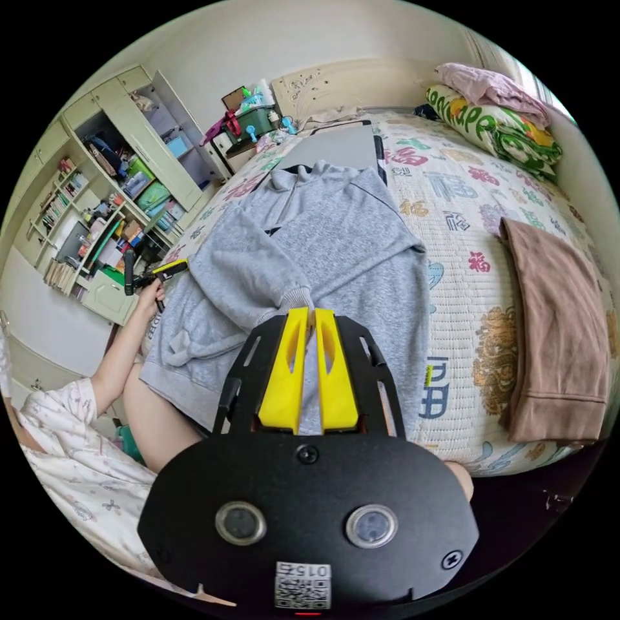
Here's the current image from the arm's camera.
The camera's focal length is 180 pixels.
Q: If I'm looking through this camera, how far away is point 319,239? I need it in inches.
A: 12.5 in.
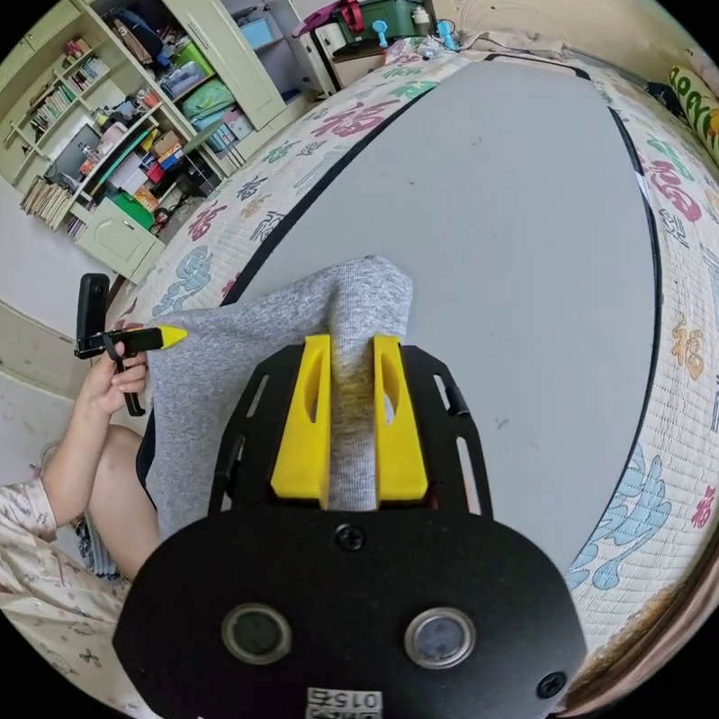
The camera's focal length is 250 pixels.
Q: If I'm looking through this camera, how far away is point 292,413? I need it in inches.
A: 3.2 in.
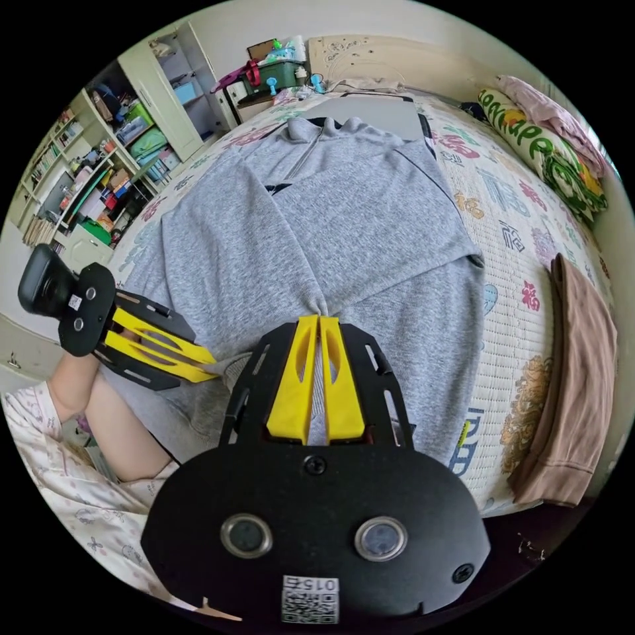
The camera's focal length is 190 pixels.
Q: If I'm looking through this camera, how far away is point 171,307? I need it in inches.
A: 8.2 in.
